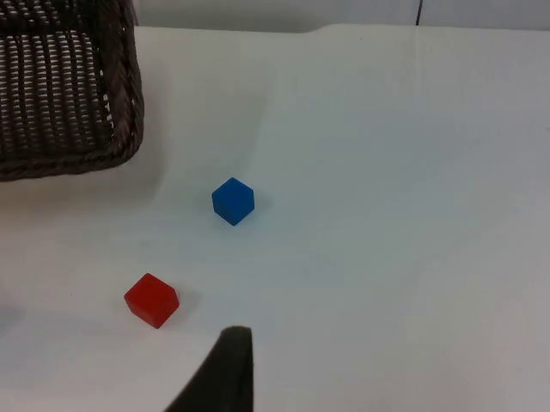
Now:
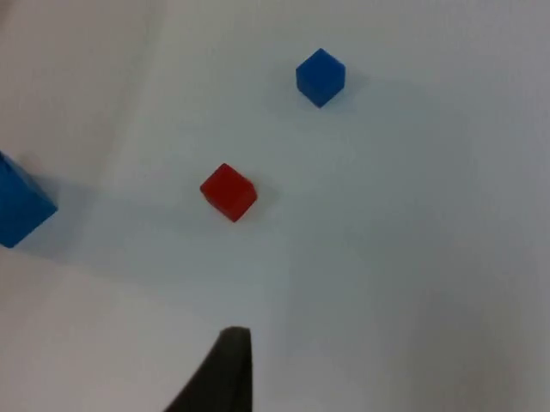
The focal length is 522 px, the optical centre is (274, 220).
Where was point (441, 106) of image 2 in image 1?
[336, 220]
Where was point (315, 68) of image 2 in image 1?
[228, 192]
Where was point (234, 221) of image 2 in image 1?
[157, 327]
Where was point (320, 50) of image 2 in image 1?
[232, 178]
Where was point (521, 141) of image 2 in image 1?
[403, 243]
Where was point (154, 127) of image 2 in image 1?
[82, 250]
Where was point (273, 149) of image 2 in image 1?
[194, 262]
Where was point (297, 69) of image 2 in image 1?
[213, 194]
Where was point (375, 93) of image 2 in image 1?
[280, 212]
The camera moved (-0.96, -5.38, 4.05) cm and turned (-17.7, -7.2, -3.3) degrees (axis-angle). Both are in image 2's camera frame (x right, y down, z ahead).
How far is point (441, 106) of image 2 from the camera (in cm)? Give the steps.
Match in image 1: (336, 220)
Lens distortion: small
Without the rotation = (336, 220) rotated by (17.7, 7.2, 3.3) degrees = (414, 57)
Parallax in y = 57 - 106 = -49 px
Pixels from centre = 57 - 220 = -163 px
Depth = (focal length × move down - pixels from centre × move ahead) / parallax = (522 × (-5.38) - (-163) × 4.05) / (-49) = (-2808.36 - (-660.15)) / (-49) = -2148.21 / (-49) = 43.8 cm
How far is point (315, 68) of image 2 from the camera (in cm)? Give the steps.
Match in image 1: (228, 192)
Lens distortion: small
Without the rotation = (228, 192) rotated by (17.7, 7.2, 3.3) degrees = (300, 21)
Parallax in y = 21 - 68 = -47 px
Pixels from centre = 21 - 220 = -199 px
Depth = (focal length × move down - pixels from centre × move ahead) / parallax = (522 × (-5.38) - (-199) × 4.05) / (-47) = (-2808.36 - (-805.95)) / (-47) = -2002.41 / (-47) = 42.6 cm
